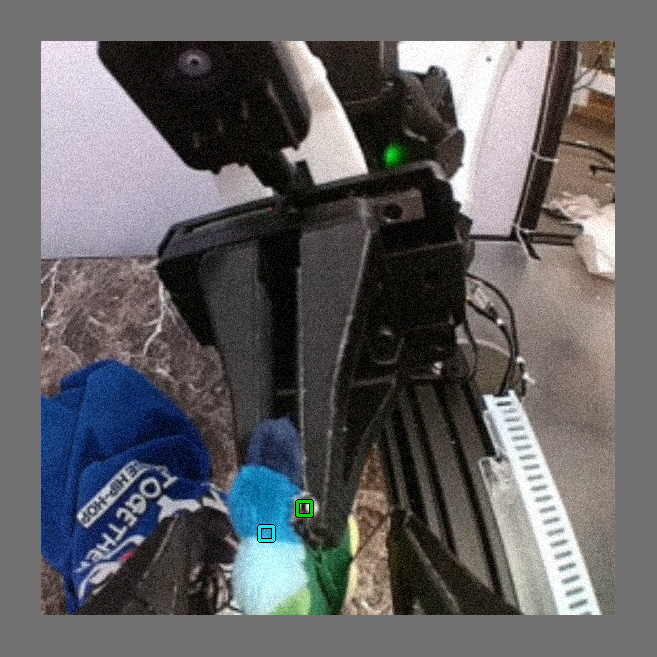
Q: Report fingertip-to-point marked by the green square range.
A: 22 millimeters.
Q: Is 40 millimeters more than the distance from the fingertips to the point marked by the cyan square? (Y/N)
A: Y.
